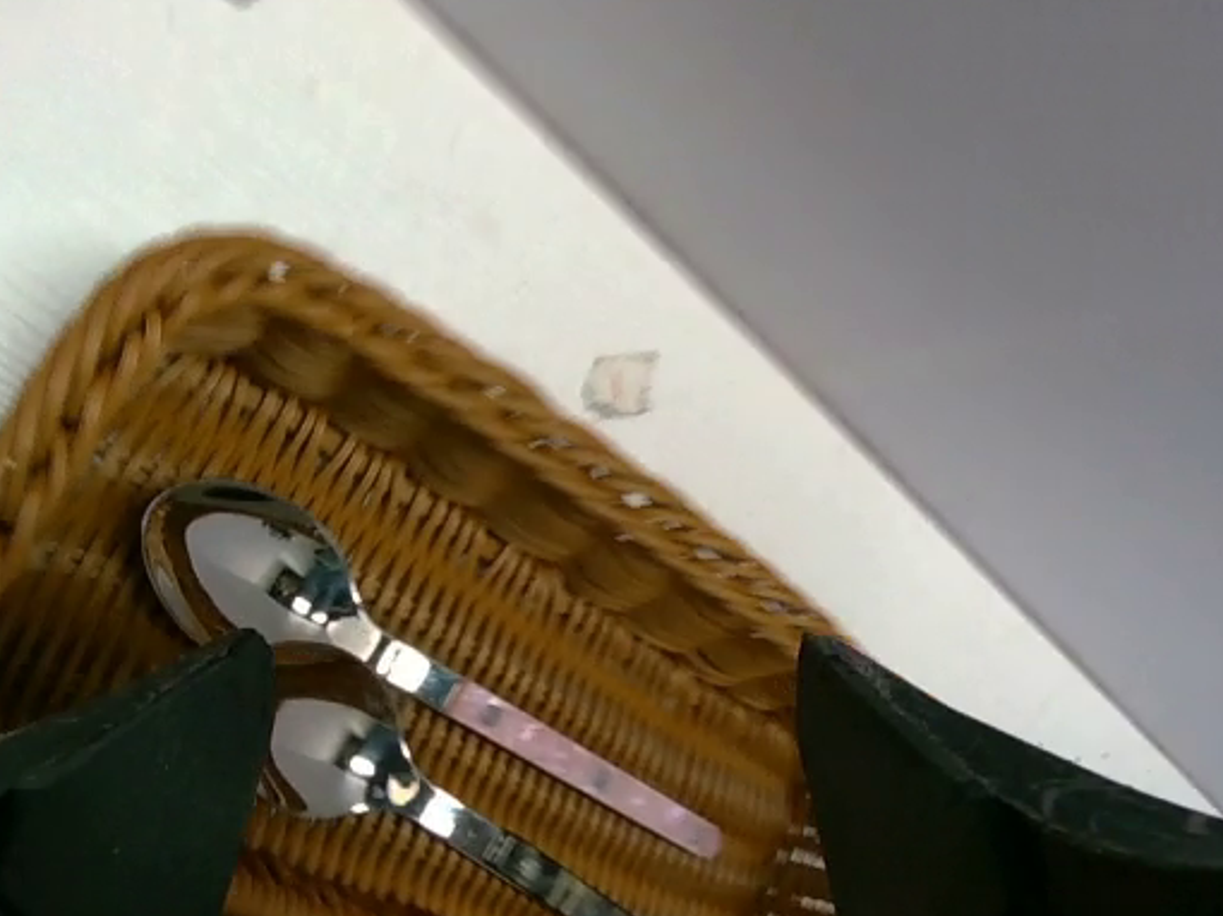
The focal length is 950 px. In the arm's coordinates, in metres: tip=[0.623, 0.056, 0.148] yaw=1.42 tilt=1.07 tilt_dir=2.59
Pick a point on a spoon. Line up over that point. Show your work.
Spoon: pixel (238, 557)
Going straight down, the gripper lands at: (309, 634)
Offset right in the image ≈ -0.019 m
Offset up in the image ≈ 0.018 m
Image right, in the arm's axes = (cos(yaw), sin(yaw)) = (cos(1.42), sin(1.42)) = (0.150, 0.989)
Image up, in the arm's axes = (-sin(yaw), cos(yaw)) = (-0.989, 0.150)
Move = offset right * image right + offset up * image up = -0.019 * (0.150, 0.989) + 0.018 * (-0.989, 0.150) = (-0.021, -0.016) m
New position = tip + move = (0.623, 0.056) + (-0.021, -0.016) = (0.602, 0.040) m
Length of the move = sqrt((-0.021)^2 + (-0.016)^2) = 0.026 m
Lined up to begin with (within 0.02 m)? 0.026 >= 0.02, so no
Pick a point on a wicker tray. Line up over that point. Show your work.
Wicker tray: pixel (516, 550)
Going straight down, the gripper lands at: (309, 634)
Offset right in the image ≈ 0.068 m
Offset up in the image ≈ 0.024 m
Image right, in the arm's axes = (cos(yaw), sin(yaw)) = (cos(1.42), sin(1.42)) = (0.150, 0.989)
Image up, in the arm's axes = (-sin(yaw), cos(yaw)) = (-0.989, 0.150)
Move = offset right * image right + offset up * image up = 0.068 * (0.150, 0.989) + 0.024 * (-0.989, 0.150) = (-0.014, 0.071) m
New position = tip + move = (0.623, 0.056) + (-0.014, 0.071) = (0.609, 0.127) m
Length of the move = sqrt((-0.014)^2 + 0.071^2) = 0.072 m
Lined up to begin with (within 0.02 m)? 0.072 >= 0.02, so no
